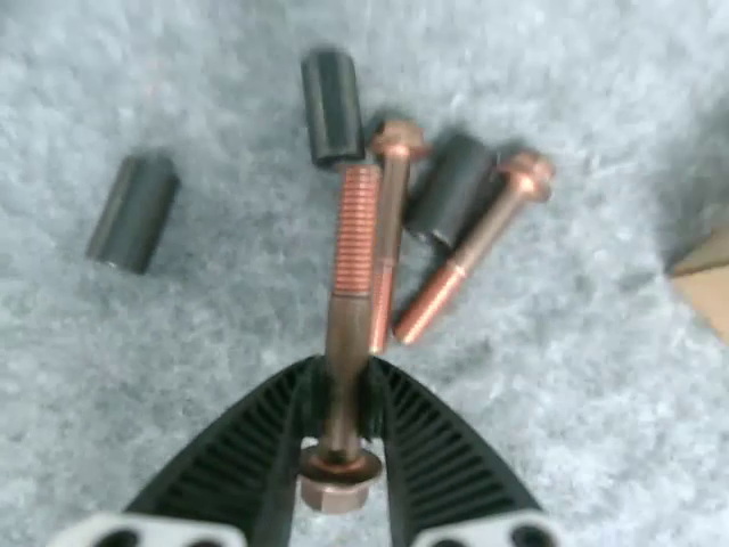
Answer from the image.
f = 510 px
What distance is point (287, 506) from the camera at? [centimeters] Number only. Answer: 10
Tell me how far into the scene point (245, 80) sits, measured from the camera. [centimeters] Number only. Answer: 17
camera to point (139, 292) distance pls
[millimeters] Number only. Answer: 163
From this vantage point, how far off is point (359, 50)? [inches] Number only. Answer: 7
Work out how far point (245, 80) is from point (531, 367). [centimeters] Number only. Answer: 13
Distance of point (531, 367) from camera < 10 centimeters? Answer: No
